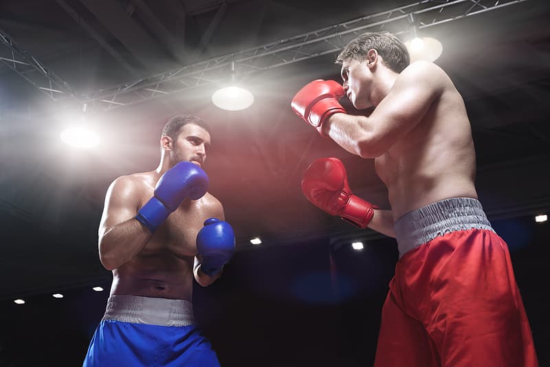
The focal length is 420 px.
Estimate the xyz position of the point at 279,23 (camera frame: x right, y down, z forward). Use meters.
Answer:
(0.04, -1.50, 3.96)

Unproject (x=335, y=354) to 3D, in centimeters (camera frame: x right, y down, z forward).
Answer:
(82, 233, 580)

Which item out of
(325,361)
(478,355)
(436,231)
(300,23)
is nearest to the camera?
(478,355)

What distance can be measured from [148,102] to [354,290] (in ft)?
12.6

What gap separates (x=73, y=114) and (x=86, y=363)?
120 inches

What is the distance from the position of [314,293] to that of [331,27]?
4.01 m

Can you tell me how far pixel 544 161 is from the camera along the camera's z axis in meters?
5.05

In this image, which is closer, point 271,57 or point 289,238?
point 271,57

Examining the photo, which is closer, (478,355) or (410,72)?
(478,355)

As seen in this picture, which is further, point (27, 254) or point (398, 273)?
point (27, 254)

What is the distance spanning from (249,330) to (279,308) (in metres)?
0.58

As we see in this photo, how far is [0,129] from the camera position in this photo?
4387mm

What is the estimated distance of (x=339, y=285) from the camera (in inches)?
243

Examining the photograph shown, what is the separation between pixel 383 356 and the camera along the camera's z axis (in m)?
1.32

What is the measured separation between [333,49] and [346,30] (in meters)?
0.17

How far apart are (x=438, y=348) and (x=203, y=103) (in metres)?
3.54

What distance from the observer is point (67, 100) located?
4039 mm

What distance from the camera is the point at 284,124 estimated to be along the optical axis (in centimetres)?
461

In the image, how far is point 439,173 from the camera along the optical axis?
133cm

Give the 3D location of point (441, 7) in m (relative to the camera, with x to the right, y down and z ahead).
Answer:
(1.23, -1.30, 3.14)

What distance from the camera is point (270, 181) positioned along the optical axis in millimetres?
5844

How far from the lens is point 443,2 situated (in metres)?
3.14

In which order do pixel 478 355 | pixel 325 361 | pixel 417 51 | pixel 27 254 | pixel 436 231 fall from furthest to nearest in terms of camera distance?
pixel 27 254, pixel 325 361, pixel 417 51, pixel 436 231, pixel 478 355
